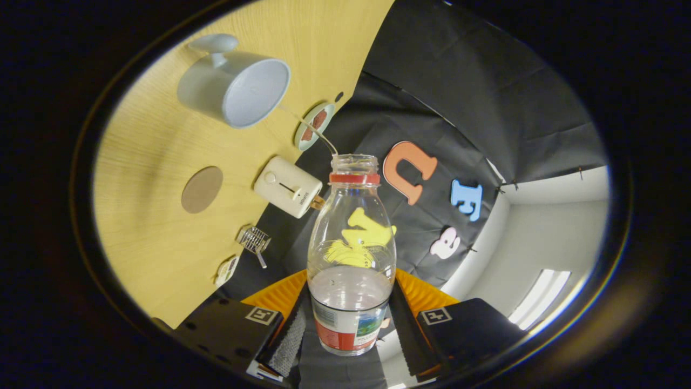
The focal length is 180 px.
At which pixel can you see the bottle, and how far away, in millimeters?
[350,260], 97 millimeters

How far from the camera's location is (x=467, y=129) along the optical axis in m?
0.89

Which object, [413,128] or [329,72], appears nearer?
[329,72]

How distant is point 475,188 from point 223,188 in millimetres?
1437

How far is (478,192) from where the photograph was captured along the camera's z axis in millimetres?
1100

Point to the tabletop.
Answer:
[145, 140]

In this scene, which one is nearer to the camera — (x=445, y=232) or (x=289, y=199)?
(x=289, y=199)

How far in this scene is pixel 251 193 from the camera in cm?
47.2

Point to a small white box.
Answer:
(288, 186)

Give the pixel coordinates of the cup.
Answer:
[234, 86]

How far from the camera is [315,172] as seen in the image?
0.80 metres

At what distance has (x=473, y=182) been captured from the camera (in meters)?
1.07

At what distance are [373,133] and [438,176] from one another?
49.4cm

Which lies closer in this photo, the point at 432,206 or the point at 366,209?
the point at 366,209

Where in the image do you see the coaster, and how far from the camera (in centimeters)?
(202, 189), 23.3 centimeters

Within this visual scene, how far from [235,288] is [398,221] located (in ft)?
3.57

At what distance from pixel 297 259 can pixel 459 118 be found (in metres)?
1.33

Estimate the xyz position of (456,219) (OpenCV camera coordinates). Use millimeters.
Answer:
(742, 149, 1075)

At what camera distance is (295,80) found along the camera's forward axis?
26.0cm

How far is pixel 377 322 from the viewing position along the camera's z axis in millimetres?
103

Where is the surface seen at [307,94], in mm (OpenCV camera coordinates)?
(-107, -304, 357)

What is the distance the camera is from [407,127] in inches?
34.84
